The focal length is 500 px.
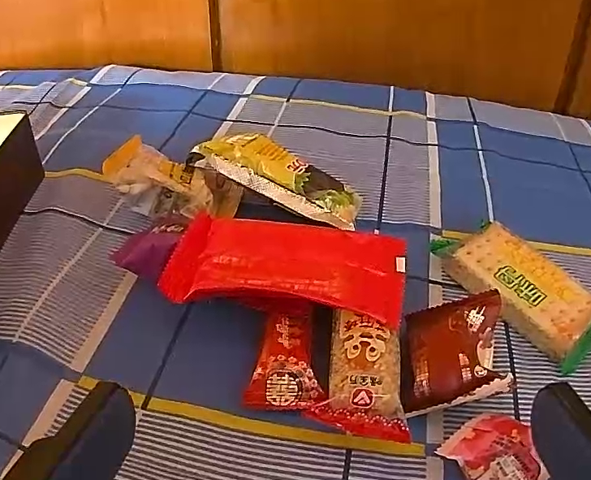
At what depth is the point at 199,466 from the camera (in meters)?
0.180

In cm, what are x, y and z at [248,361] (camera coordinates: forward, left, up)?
(21.8, 2.1, -5.4)

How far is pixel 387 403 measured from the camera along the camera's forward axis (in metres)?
0.186

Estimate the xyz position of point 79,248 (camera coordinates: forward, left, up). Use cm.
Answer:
(27.4, 12.6, -0.5)

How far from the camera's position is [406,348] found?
20.5 centimetres

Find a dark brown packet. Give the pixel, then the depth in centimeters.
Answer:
(446,351), 19.9 centimeters

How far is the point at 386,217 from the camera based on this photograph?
0.949ft

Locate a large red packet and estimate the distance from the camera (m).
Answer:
[287,270], 0.220 m

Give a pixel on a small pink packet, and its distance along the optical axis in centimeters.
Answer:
[498,464], 16.4 centimeters

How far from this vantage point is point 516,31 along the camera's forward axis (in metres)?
0.434

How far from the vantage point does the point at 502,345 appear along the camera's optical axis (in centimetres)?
21.8

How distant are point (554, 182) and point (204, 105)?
0.908 feet

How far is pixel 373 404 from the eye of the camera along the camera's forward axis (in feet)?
0.609

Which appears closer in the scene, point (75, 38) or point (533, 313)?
point (533, 313)

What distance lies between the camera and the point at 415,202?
0.299 meters

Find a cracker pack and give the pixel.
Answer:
[523,294]

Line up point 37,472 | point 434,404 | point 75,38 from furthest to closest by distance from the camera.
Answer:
point 75,38
point 434,404
point 37,472

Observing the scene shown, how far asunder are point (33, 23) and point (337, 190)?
1.540 feet

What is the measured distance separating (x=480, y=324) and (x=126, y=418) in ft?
0.514

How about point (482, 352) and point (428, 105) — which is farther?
point (428, 105)

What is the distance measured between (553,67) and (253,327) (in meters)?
0.422
